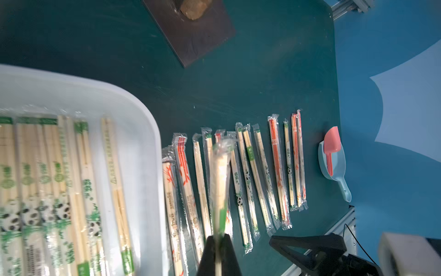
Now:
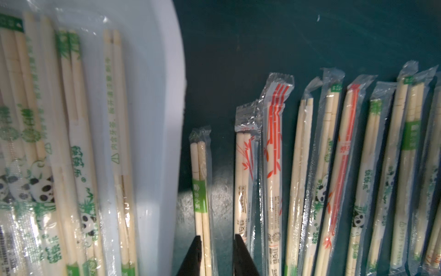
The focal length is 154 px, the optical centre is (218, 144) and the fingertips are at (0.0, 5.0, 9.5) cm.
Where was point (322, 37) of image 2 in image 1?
[197, 114]
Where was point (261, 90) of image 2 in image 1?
[171, 140]
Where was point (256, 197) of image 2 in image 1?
[178, 197]
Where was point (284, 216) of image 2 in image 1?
[198, 206]
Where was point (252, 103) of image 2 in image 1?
[167, 147]
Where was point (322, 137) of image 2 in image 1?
[208, 159]
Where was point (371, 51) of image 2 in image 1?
[221, 119]
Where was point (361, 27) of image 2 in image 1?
[214, 109]
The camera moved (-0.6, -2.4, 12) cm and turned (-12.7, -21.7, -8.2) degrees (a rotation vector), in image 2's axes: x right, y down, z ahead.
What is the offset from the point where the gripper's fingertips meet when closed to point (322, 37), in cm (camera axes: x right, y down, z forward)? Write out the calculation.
Same point in image 1: (197, 114)
Lens distortion: small
Corrected for the turn = (197, 114) rotated by (12.7, 21.7, 8.2) degrees = (265, 76)
Parallax in x = 265 − 322 = -57 px
Pixels from centre = 265 − 218 = 47 px
Depth = (focal length × move right − pixels from centre × move ahead) / parallax = (154 × (-0.6) − 47 × 12) / (-57) = (-92.4 − 564) / (-57) = -656.4 / (-57) = 11.5 cm
Right of the camera ≈ 7.8 cm
Down from the camera ≈ -7.5 cm
From the fingertips = (right, down, depth) − fingertips = (7.8, -7.5, 11.5) − (0.0, 5.0, 9.5) = (7.8, -12.5, 2.0) cm
Between the fingers? no
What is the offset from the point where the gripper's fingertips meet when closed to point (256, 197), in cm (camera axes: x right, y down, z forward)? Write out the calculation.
Same point in image 1: (178, 197)
Lens distortion: small, but non-square pixels can throw off triangulation
Depth ≈ 13.4 cm
Right of the camera ≈ 3.3 cm
Down from the camera ≈ 4.3 cm
From the fingertips = (right, down, depth) − fingertips = (3.3, 4.3, 13.4) − (0.0, 5.0, 9.5) = (3.3, -0.7, 3.9) cm
Between the fingers? no
